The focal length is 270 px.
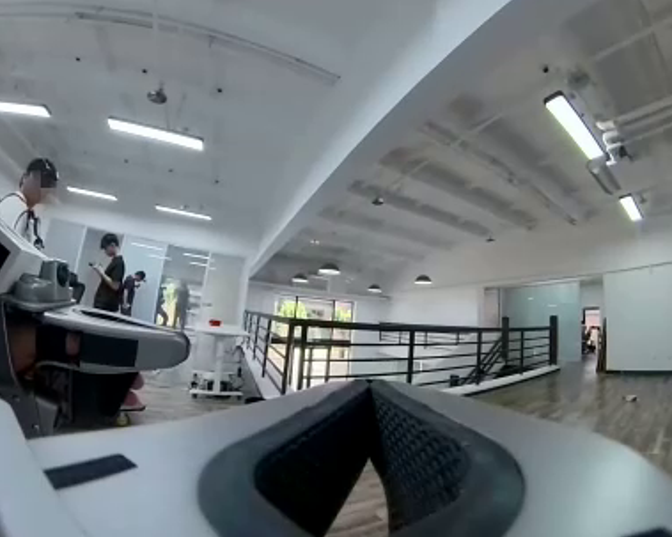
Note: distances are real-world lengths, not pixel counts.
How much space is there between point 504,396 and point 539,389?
81.7cm

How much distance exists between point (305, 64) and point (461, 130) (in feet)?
6.639

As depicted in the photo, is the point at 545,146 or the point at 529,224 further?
the point at 529,224

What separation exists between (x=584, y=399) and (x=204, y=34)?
6097mm

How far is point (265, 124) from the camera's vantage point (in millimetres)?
3547

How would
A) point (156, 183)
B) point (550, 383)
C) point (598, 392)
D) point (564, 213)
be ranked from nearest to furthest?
point (598, 392) < point (550, 383) < point (564, 213) < point (156, 183)

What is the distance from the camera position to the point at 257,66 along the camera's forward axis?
99.43 inches

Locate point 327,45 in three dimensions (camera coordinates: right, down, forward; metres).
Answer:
(-0.147, -2.110, 2.074)

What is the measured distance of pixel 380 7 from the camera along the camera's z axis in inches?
63.63

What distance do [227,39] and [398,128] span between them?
79.80 inches

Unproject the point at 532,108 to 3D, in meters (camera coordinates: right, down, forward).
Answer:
(2.197, -1.822, 2.234)

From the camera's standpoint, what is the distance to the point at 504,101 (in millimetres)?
2252

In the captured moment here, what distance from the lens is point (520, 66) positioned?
1.764 metres

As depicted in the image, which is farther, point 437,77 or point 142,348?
point 437,77

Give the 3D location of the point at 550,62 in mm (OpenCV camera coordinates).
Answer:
(1929, -1911, 1579)

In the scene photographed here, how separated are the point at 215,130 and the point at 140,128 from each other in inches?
57.98

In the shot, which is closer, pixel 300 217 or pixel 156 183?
pixel 300 217

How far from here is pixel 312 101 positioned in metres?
2.969

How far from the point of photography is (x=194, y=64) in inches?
99.71

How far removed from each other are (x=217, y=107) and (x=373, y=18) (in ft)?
8.209

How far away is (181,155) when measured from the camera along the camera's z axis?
14.858ft

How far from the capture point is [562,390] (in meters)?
3.053

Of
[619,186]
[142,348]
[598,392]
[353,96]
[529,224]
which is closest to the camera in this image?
[142,348]
